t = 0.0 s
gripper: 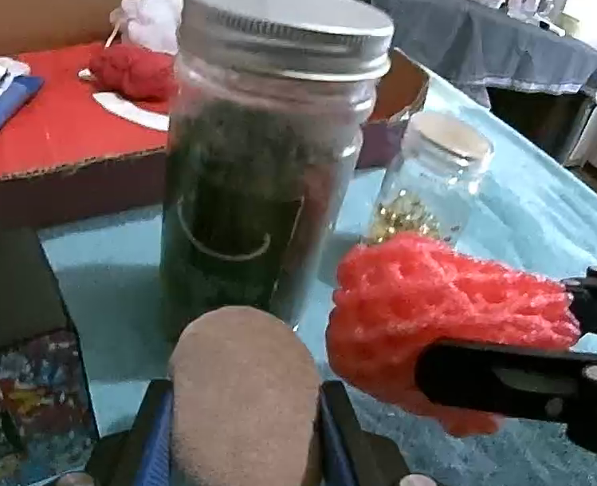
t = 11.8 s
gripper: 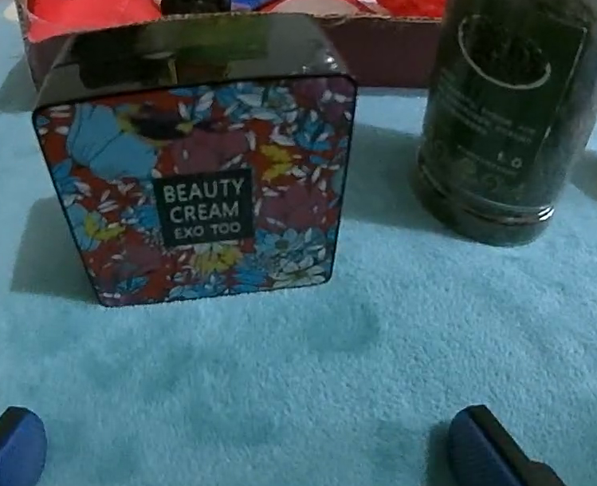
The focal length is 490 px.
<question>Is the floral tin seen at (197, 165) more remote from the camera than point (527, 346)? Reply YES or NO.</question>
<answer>NO</answer>
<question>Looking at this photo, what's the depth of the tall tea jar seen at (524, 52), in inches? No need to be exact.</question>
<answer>about 5 in</answer>
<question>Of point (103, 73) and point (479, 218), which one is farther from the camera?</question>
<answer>point (479, 218)</answer>
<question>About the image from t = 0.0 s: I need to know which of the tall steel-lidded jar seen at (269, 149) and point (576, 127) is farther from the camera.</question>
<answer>point (576, 127)</answer>
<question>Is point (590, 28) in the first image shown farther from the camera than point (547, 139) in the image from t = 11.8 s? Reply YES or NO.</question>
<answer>YES</answer>
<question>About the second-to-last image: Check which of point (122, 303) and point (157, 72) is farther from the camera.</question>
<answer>point (157, 72)</answer>
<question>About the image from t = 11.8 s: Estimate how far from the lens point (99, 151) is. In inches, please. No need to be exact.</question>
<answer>about 4 in</answer>
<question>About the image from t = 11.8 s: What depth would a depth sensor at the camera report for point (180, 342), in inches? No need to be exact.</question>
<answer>about 5 in</answer>
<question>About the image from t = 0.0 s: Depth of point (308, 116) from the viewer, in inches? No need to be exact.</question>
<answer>about 5 in</answer>
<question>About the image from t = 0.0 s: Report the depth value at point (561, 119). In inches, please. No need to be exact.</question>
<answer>about 62 in</answer>
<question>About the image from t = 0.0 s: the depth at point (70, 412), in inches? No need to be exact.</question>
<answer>about 4 in</answer>
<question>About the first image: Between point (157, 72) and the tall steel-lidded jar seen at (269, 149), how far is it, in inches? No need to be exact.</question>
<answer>about 9 in</answer>
